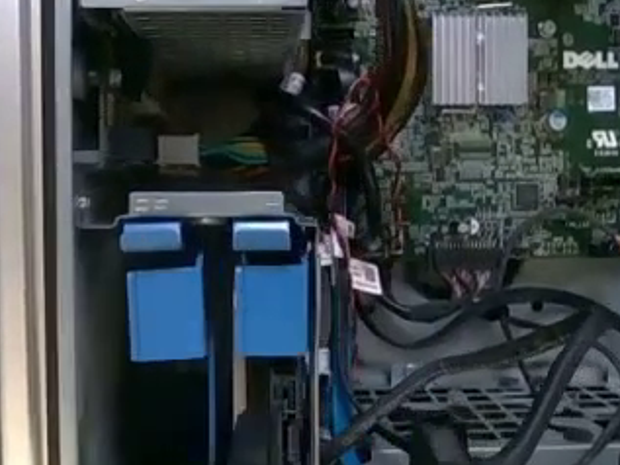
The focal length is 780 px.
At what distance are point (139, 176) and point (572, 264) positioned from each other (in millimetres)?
225

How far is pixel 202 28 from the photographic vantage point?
230mm

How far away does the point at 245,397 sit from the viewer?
0.231 meters

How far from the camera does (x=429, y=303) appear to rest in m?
0.359

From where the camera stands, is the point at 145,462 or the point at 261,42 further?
the point at 145,462

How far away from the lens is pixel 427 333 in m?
0.374

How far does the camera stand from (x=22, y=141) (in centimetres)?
36.8

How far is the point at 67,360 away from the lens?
20.9 cm

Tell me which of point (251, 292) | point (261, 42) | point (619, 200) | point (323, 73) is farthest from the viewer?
point (619, 200)

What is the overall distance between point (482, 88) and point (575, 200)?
0.069 m

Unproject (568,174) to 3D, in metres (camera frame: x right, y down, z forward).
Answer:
(0.121, -0.027, 0.366)

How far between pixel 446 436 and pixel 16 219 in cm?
28.1

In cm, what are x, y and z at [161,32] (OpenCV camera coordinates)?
(-4.6, -6.2, 23.5)

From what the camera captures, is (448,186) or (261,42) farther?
(448,186)

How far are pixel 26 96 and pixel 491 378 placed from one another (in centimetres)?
26.0

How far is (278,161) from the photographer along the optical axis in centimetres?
30.1

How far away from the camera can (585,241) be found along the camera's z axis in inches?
14.51

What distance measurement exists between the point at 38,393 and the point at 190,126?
0.150 m

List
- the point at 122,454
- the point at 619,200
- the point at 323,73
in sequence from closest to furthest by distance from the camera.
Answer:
the point at 122,454, the point at 323,73, the point at 619,200

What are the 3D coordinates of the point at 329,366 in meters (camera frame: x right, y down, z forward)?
(0.007, 0.048, 0.281)

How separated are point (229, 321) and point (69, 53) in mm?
92

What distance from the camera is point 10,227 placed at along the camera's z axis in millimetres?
369
